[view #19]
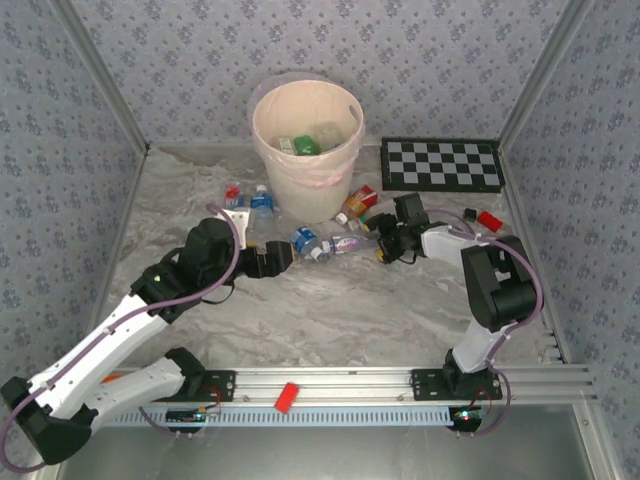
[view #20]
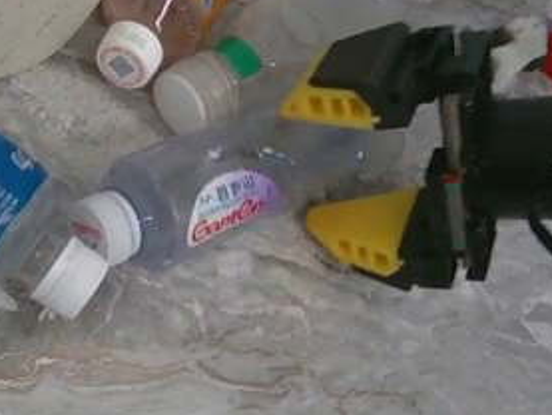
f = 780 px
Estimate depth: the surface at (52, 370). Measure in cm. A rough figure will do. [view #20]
approximately 33 cm

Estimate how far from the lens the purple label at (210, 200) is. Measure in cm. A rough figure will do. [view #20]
approximately 35 cm

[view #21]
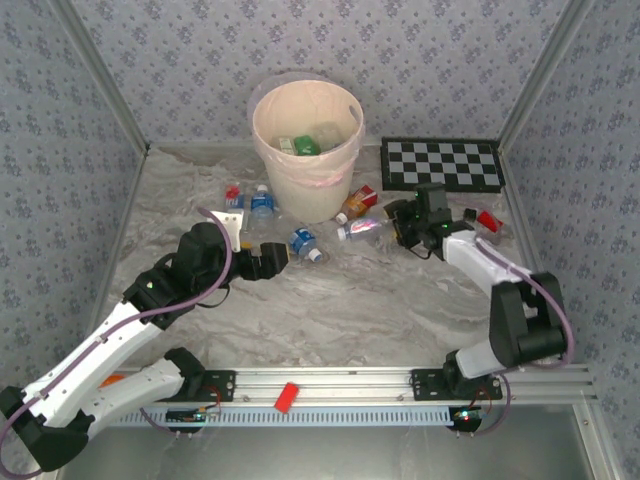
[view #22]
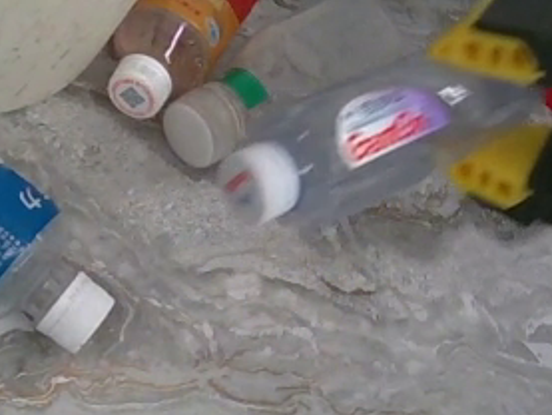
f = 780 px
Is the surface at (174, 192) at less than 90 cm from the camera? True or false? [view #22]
true

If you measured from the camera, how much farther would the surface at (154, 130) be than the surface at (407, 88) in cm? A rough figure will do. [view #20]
approximately 6 cm

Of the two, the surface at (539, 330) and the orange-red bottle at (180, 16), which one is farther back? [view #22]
the surface at (539, 330)

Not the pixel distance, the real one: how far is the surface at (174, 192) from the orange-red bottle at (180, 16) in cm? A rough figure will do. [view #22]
approximately 9 cm

